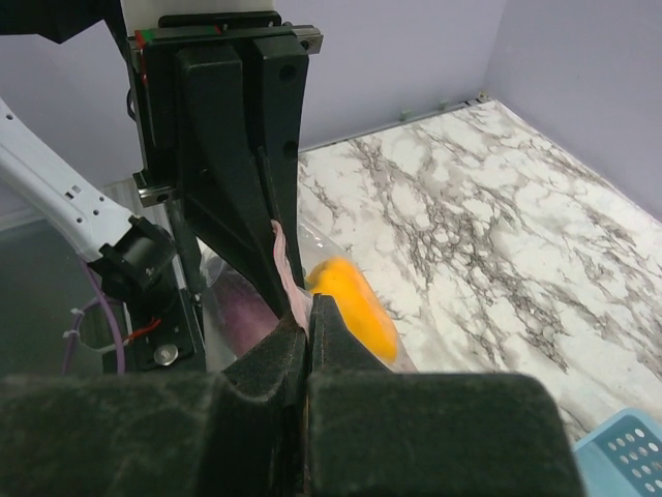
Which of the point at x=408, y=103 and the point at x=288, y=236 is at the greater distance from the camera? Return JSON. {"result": "point at x=408, y=103"}
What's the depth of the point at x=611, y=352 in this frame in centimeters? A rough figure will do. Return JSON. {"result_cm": 52}
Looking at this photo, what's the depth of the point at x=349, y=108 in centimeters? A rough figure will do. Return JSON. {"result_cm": 83}
